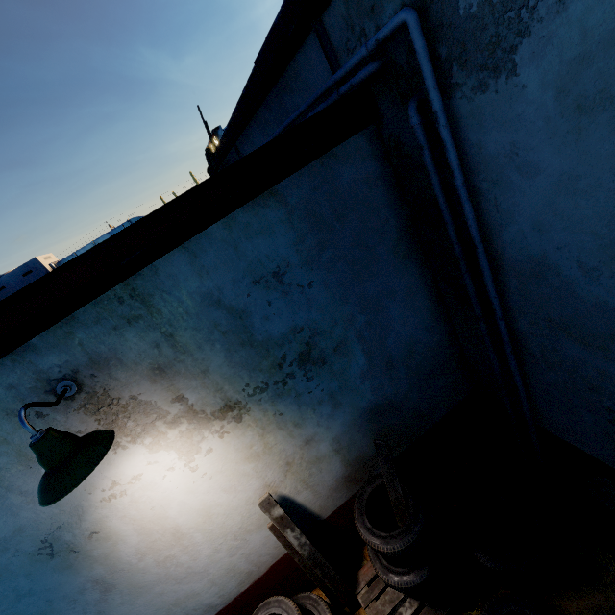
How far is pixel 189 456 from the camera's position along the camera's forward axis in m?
2.60

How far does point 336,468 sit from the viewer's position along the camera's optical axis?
3.25 metres

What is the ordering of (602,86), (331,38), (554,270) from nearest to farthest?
(602,86) → (554,270) → (331,38)

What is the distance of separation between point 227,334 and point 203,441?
966 millimetres

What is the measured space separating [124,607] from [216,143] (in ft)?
58.2

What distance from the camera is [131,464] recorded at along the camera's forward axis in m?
2.44

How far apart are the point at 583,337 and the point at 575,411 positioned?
0.92 meters

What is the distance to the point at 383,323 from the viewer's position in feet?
9.80

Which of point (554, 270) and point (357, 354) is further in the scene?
point (357, 354)

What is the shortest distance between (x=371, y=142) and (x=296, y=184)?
0.73 meters

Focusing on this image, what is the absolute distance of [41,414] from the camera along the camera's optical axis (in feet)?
6.95

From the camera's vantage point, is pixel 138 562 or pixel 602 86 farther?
pixel 138 562

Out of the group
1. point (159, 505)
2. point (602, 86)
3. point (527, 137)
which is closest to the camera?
point (602, 86)

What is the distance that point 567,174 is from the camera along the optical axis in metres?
1.55

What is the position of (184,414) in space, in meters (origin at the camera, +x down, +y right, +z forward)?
(0.87, -1.00, 2.49)

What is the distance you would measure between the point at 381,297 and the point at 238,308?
4.35 feet

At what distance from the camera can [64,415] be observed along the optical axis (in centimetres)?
217

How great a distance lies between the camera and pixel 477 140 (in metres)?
1.84

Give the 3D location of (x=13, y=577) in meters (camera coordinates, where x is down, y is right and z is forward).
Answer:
(2.04, -2.22, 2.33)

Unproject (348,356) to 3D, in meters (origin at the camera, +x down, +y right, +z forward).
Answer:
(0.46, 0.39, 2.93)

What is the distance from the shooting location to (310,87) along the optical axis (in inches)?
114

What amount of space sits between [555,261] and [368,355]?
164 cm

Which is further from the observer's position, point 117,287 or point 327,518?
point 327,518
